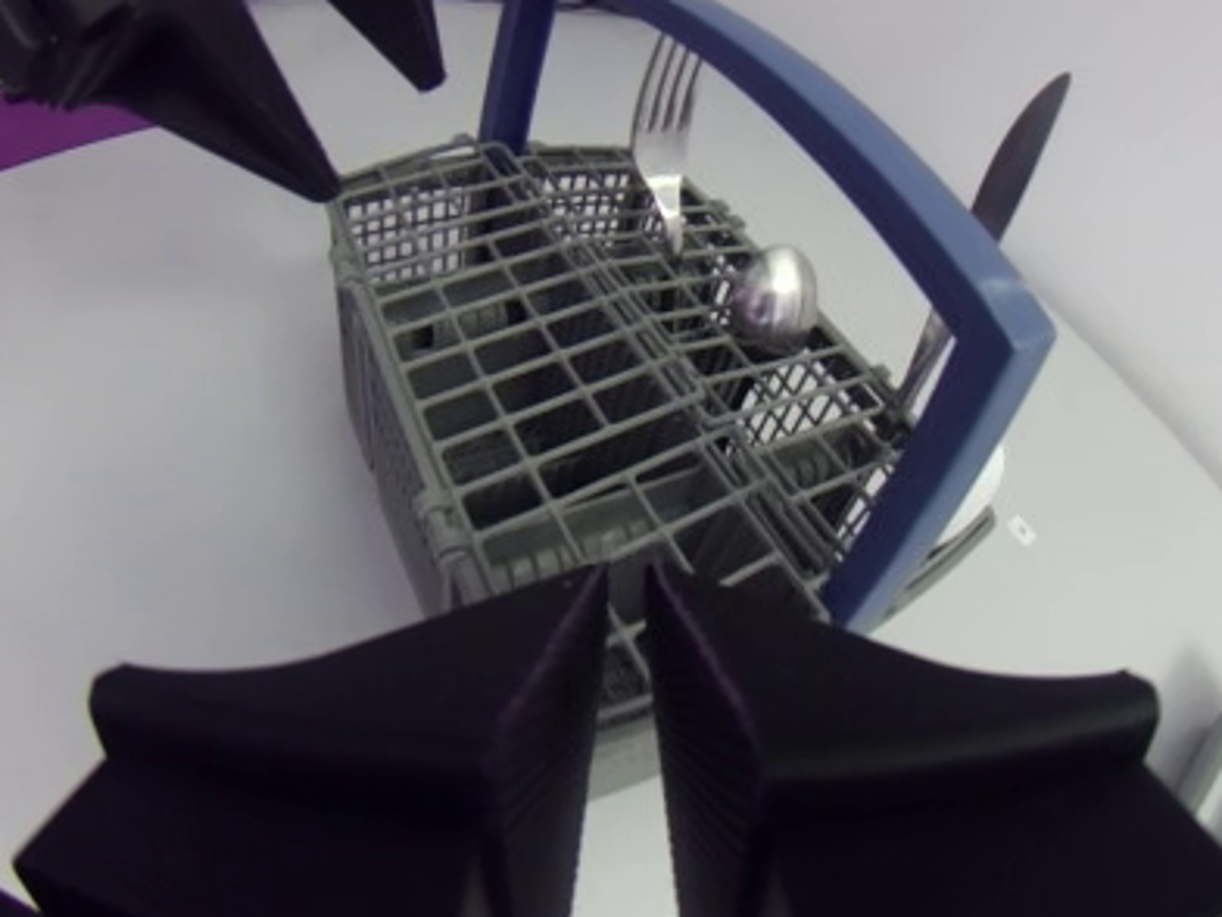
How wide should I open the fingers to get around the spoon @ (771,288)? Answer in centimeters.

approximately 3.1 cm

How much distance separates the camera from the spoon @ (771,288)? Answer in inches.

approximately 8.3 in

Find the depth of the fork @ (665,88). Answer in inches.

approximately 8.6 in

